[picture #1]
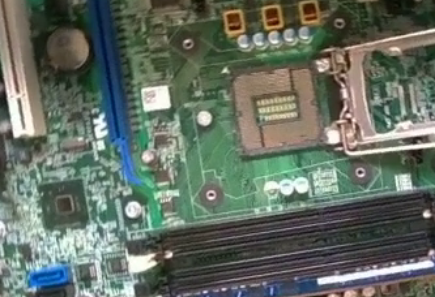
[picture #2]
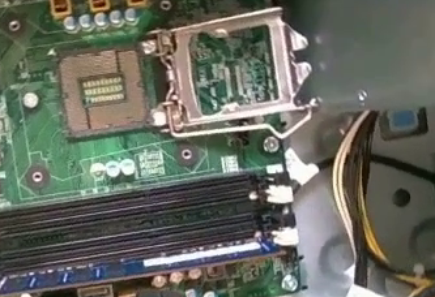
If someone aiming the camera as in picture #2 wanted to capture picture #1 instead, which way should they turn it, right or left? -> left
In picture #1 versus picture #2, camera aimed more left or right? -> left
